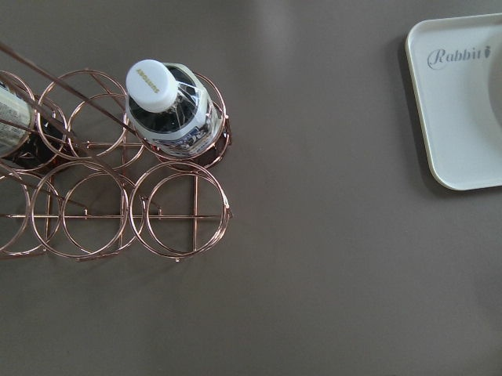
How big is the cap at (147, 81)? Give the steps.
Actual span: about 3.4 cm
Edge pixels: (132, 66), (171, 105)
Apparent span = sqrt((171 - 132)^2 + (105 - 66)^2) = 55 px
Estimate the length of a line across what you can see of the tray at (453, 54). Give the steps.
Actual span: about 22.4 cm
Edge pixels: (454, 18), (454, 189)
Apparent span = 189 - 18 = 171 px
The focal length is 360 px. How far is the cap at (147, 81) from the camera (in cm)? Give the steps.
Depth = focal length * actual span / apparent span = 360 * 3.4 / 55 = 22.3 cm
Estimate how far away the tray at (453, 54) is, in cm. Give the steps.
Depth = focal length * actual span / apparent span = 360 * 22.4 / 171 = 47.2 cm
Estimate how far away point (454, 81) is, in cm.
46.4
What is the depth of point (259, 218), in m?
0.437
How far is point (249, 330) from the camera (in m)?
0.419
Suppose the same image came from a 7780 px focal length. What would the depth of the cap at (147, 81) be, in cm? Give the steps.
Depth = focal length * actual span / apparent span = 7780 * 3.4 / 55 = 480.9 cm
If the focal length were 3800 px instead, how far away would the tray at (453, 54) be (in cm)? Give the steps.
Depth = focal length * actual span / apparent span = 3800 * 22.4 / 171 = 497.8 cm
